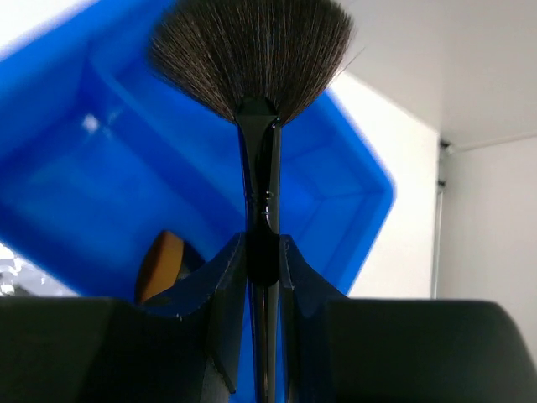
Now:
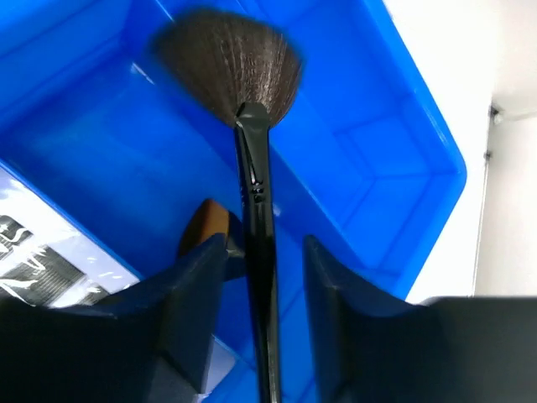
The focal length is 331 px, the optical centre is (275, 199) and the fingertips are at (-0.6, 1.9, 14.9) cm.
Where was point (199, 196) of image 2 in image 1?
[155, 229]
